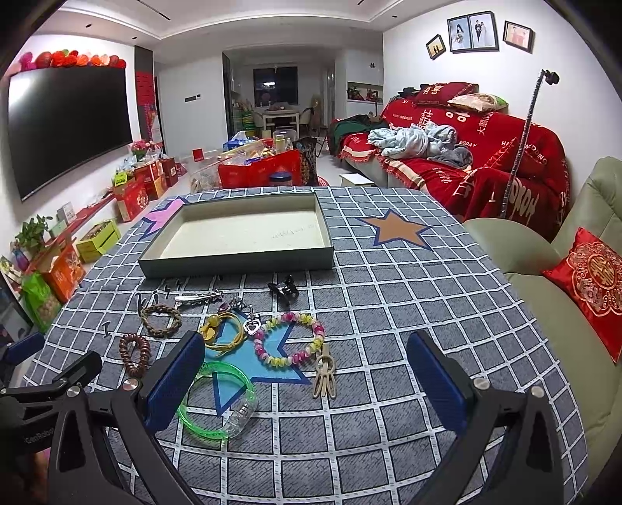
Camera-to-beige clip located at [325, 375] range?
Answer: 0.20 m
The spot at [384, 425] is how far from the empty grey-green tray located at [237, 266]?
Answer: 0.26 m
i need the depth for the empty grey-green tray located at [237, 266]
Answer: 0.31 m
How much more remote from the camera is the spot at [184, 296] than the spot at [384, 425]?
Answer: 0.12 m
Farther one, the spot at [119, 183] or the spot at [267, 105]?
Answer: the spot at [267, 105]
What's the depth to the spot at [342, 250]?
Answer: 0.36 m
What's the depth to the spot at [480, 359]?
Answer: 0.19 m
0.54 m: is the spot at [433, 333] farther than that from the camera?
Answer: nope
